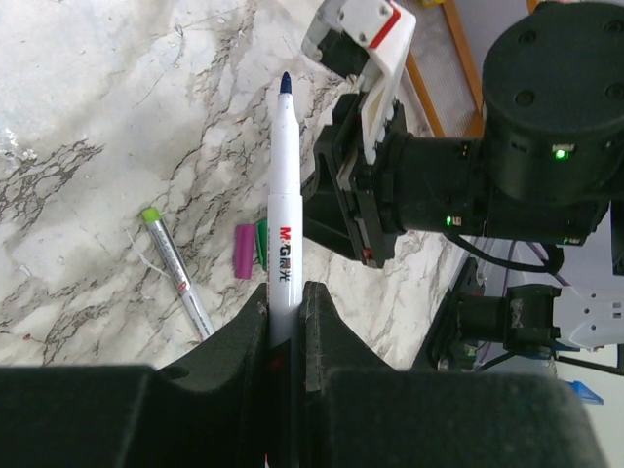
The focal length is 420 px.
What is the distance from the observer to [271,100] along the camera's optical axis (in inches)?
13.71

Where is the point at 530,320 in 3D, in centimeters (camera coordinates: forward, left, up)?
(50.3, -26.2, -10.4)

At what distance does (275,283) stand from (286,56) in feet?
0.99

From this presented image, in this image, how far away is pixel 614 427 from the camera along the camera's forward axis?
2.18 m

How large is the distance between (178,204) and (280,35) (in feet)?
0.59

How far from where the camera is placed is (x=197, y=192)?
0.29 m

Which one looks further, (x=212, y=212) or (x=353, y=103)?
(x=212, y=212)

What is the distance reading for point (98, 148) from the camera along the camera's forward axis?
242 mm

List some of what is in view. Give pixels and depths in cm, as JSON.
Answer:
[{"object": "white pen", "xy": [284, 185], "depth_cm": 12.1}]

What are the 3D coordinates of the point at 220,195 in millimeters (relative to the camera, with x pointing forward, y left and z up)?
(305, 66, 28)

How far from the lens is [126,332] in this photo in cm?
24.7

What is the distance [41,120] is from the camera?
0.22 m

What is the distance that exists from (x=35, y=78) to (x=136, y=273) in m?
0.12

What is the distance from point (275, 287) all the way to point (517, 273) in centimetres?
75.5

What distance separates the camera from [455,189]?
8.85 inches

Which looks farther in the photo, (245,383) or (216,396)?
(245,383)

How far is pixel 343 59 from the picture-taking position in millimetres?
192
